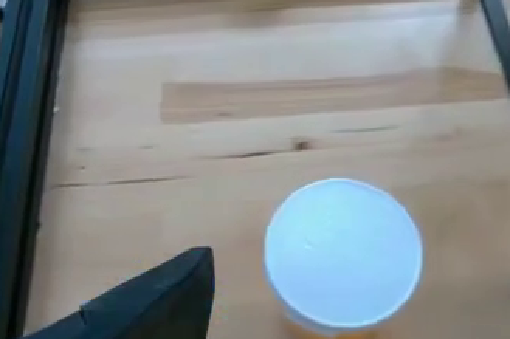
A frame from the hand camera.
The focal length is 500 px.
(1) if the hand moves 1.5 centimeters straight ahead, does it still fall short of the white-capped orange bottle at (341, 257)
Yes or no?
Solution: Yes.
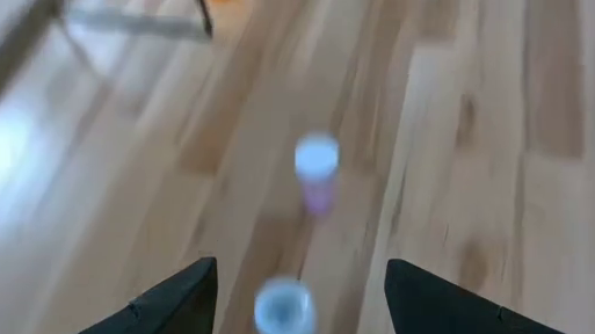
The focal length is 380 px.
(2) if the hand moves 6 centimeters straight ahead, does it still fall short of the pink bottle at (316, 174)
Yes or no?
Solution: Yes.
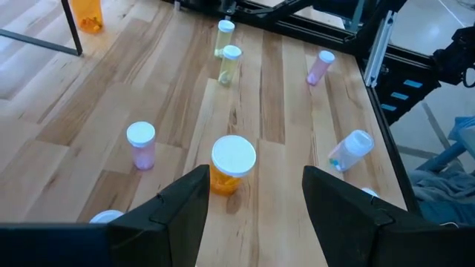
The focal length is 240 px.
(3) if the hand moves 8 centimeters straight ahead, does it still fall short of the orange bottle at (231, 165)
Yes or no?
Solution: Yes.
